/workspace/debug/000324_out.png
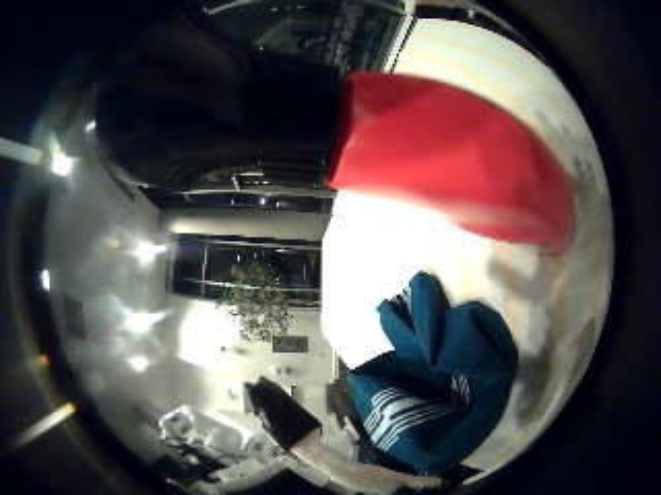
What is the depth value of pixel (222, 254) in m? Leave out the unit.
3.7
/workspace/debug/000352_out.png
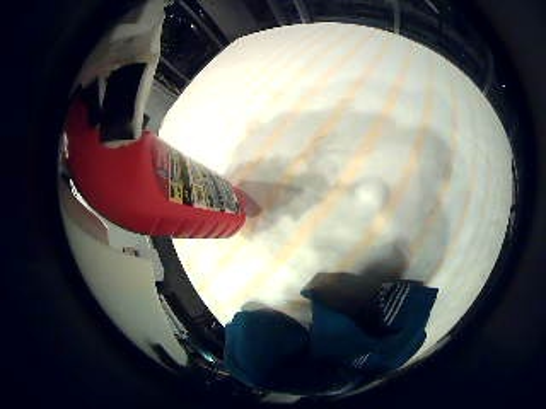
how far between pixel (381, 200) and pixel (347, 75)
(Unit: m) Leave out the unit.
0.2
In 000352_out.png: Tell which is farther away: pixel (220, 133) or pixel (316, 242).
pixel (220, 133)
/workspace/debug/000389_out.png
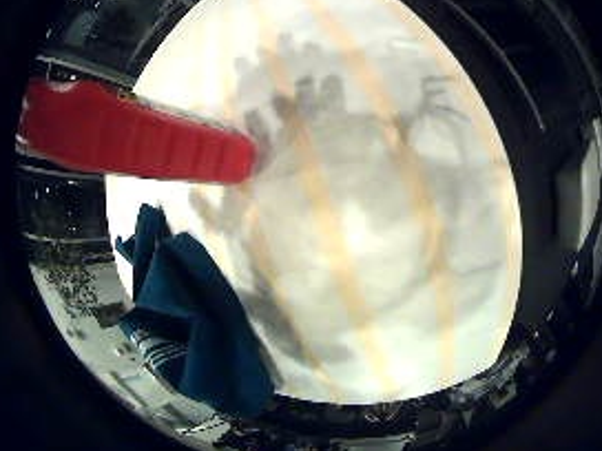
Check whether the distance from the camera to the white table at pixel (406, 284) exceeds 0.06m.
Yes
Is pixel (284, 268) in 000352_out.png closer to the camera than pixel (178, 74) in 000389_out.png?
Yes
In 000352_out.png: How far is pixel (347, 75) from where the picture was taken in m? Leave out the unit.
0.2
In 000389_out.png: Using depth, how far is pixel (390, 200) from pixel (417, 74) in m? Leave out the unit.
0.1
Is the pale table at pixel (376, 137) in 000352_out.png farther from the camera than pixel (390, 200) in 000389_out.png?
Yes
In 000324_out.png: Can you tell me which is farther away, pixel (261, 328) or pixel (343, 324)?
pixel (261, 328)
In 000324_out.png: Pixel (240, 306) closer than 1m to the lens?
No
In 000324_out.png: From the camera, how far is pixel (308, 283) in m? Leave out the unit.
4.5
